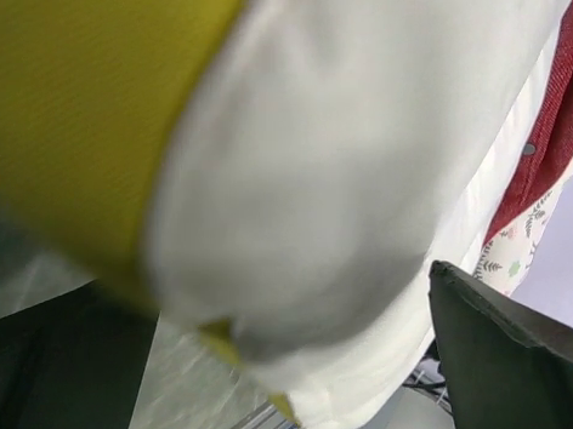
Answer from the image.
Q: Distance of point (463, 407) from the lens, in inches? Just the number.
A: 4.4
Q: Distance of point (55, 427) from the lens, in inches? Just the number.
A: 3.6
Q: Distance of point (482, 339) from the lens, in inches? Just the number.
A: 3.9
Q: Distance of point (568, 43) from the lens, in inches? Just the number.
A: 9.2
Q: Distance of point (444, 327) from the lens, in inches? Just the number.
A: 5.0
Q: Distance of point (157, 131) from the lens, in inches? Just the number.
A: 2.6
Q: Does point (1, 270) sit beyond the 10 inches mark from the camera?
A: no
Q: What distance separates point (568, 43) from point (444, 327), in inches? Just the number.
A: 7.5
